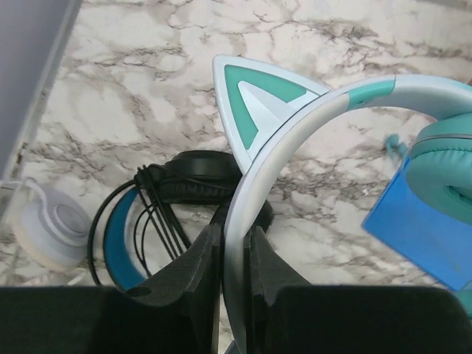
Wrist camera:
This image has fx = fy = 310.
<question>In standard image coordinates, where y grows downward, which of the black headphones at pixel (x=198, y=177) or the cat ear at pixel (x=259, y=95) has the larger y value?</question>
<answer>The black headphones</answer>
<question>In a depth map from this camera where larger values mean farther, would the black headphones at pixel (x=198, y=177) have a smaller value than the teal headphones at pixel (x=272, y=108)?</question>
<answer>No</answer>
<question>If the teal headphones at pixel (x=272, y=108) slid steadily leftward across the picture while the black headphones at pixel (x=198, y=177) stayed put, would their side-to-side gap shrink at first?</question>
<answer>Yes</answer>
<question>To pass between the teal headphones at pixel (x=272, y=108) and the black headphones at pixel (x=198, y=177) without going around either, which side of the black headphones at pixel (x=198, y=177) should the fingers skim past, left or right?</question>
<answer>Right</answer>
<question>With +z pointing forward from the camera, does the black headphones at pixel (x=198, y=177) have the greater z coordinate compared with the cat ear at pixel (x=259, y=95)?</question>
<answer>Yes</answer>
